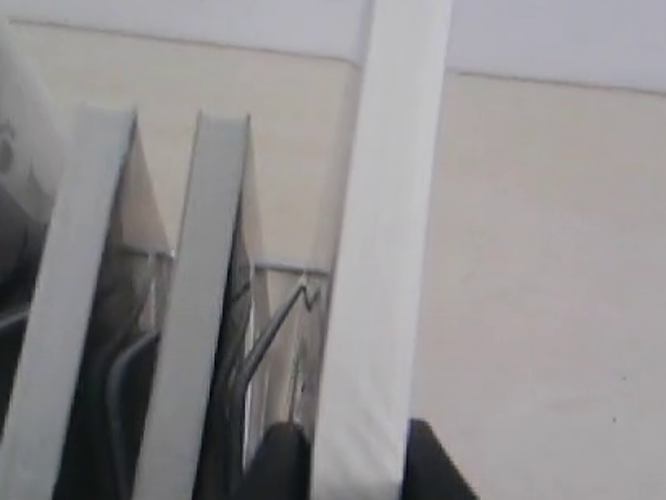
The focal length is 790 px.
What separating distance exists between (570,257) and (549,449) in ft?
0.304

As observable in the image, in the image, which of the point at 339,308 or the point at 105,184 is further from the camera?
the point at 105,184

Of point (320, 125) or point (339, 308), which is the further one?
point (320, 125)

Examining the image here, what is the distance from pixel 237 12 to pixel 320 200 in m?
0.101

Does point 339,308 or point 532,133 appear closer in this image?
point 339,308

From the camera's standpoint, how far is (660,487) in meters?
0.345

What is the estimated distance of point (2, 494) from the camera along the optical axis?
0.151 m

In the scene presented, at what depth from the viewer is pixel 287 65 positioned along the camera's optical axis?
1.382 ft

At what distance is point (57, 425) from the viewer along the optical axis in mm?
155

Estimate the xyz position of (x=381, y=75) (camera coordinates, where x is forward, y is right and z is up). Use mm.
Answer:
(116, 7, 25)

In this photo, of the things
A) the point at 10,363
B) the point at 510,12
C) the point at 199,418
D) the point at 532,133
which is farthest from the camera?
the point at 532,133

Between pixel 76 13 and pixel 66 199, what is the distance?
28.2 cm

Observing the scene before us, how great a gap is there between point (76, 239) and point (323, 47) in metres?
0.273

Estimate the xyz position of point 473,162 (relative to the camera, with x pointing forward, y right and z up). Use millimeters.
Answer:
(400, 71, 44)

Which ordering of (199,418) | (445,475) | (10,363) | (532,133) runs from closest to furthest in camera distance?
(445,475)
(199,418)
(10,363)
(532,133)

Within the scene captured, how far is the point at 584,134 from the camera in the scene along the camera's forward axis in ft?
1.330

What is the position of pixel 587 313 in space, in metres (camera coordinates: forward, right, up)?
(0.373, 0.120, -0.030)

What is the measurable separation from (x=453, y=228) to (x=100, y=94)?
7.64 inches

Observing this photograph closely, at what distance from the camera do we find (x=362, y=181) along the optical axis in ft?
0.367

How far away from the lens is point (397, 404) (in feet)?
0.342

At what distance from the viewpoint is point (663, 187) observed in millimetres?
395

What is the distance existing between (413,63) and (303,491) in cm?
6.3

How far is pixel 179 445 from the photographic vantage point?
0.152 m
